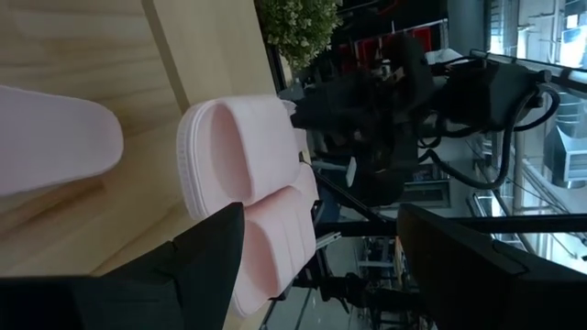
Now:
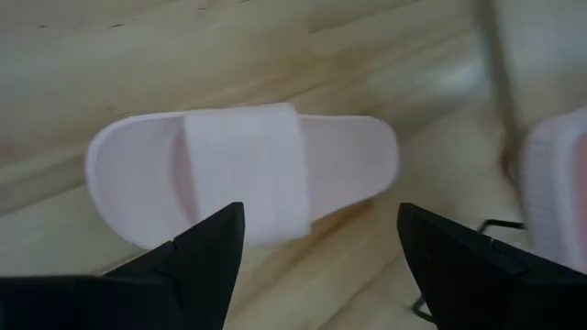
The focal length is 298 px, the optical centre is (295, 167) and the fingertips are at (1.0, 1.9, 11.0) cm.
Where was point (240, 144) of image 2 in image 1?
out of view
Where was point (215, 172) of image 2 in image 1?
out of view
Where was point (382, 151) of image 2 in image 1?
[102, 134]
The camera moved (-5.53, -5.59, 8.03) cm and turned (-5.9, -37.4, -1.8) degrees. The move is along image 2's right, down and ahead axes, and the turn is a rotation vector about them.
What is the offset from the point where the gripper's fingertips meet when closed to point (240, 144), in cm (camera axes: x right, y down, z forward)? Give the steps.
Same point in image 1: out of view, so can't triangulate
Depth ≈ 18.1 cm
Right of the camera = (x − centre x) × depth / focal length = (240 − 295) × 18.1 / 298 = -3.3 cm
Down from the camera = (y − centre y) × depth / focal length = (144 − 167) × 18.1 / 298 = -1.4 cm
From the fingertips = (right, down, depth) − fingertips = (-3.3, -1.4, 18.1) − (1.0, 1.9, 11.0) = (-4.3, -3.3, 7.1) cm
If I closed now, would that point be between the fingertips? no
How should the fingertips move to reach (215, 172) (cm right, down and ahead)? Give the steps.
Same point in image 1: out of view, so can't triangulate
Depth ≈ 17.6 cm
Right of the camera = (x − centre x) × depth / focal length = (215 − 295) × 17.6 / 298 = -4.7 cm
Down from the camera = (y − centre y) × depth / focal length = (172 − 167) × 17.6 / 298 = 0.3 cm
From the fingertips = (right, down, depth) − fingertips = (-4.7, 0.3, 17.6) − (1.0, 1.9, 11.0) = (-5.7, -1.6, 6.6) cm
If I closed now, would that point be between the fingertips? no
